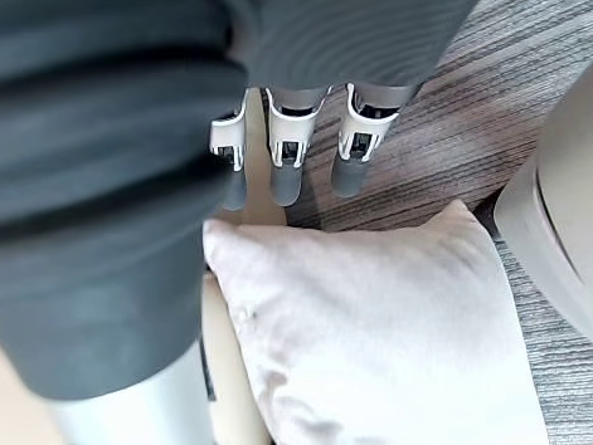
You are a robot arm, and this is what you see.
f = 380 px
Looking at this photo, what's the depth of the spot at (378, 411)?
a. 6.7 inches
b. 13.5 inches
b.
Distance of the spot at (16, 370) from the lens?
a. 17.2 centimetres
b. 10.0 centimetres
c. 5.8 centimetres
c.
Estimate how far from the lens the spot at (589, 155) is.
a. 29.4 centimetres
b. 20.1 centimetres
b.
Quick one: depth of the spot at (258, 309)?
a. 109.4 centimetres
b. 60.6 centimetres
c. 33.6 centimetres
c.
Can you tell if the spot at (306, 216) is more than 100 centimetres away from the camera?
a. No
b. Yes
a.
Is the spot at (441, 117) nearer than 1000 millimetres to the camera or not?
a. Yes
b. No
a.
